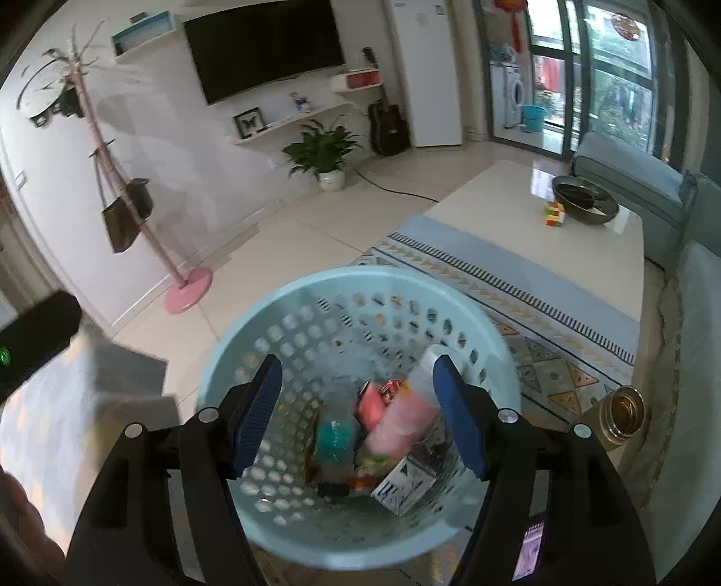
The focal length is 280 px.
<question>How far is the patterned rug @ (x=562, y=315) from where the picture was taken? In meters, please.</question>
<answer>0.451</answer>
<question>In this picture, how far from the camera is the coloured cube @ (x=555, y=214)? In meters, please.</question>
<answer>0.625</answer>
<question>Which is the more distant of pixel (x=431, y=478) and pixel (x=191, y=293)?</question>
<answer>pixel (x=191, y=293)</answer>
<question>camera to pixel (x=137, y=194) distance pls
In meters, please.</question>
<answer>0.963</answer>
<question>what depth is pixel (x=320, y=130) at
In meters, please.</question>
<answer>1.724</answer>
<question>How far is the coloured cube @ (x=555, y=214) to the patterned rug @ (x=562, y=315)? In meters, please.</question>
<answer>0.353</answer>
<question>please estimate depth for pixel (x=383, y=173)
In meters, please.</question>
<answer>1.932</answer>
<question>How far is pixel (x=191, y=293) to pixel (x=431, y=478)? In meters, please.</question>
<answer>1.540</answer>
